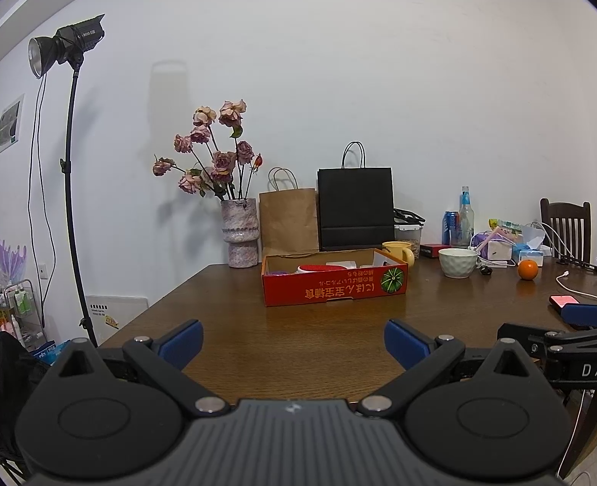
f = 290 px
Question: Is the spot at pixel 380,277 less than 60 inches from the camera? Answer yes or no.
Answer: Yes

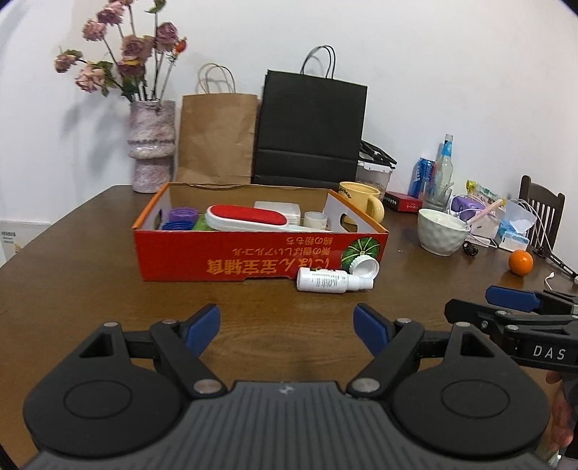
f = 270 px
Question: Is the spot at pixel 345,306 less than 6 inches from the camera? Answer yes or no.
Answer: No

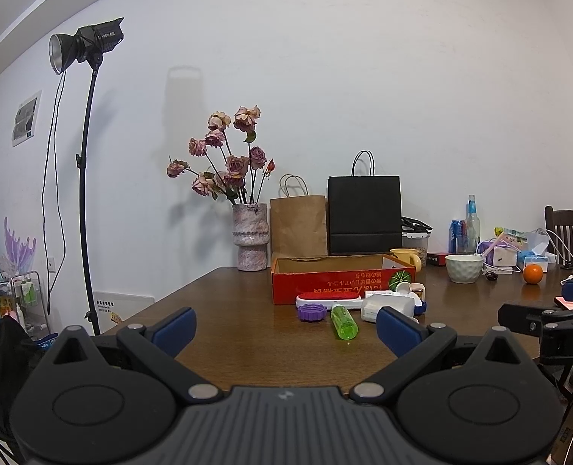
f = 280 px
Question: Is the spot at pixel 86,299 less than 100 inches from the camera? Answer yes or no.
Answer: Yes

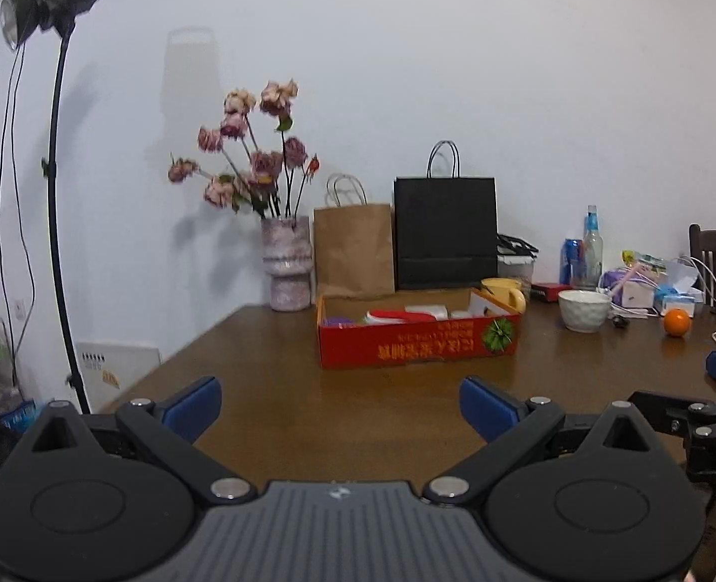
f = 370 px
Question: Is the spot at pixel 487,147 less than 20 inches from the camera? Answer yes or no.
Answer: No

